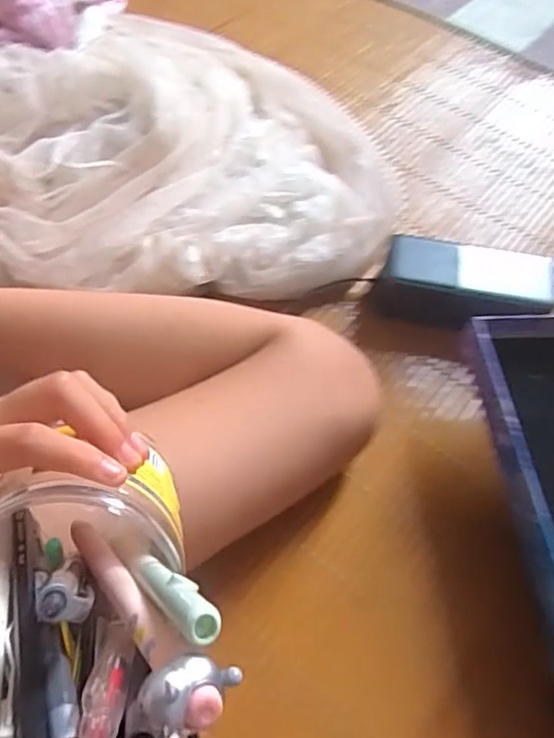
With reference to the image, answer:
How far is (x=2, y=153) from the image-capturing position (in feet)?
1.60

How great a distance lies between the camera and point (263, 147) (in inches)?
22.15

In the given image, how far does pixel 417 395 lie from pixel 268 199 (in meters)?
0.21

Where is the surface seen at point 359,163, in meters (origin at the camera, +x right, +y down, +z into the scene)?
(0.079, -0.203, 0.590)

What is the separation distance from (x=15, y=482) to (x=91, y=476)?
28mm

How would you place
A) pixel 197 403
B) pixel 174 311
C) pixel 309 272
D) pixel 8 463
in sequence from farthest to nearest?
pixel 309 272 → pixel 174 311 → pixel 197 403 → pixel 8 463

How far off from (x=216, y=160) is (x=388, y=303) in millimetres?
203

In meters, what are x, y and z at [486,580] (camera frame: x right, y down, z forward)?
(0.127, 0.128, 0.409)

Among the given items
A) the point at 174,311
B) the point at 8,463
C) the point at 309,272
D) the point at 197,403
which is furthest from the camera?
the point at 309,272

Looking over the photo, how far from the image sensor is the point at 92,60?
0.53m

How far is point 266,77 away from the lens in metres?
0.62

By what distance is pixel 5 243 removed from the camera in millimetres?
457

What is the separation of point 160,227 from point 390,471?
0.26 m

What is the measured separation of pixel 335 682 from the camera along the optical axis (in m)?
0.38

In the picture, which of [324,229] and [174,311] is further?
[324,229]

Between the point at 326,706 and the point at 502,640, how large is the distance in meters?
0.11

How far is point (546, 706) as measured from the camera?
1.275 feet

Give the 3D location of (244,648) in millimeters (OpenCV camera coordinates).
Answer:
(-22, 168, 387)

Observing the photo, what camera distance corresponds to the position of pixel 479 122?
0.66m

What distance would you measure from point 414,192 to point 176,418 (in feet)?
1.22

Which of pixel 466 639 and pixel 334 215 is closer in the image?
pixel 466 639

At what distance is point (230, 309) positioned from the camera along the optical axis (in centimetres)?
43.0

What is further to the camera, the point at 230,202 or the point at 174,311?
the point at 230,202
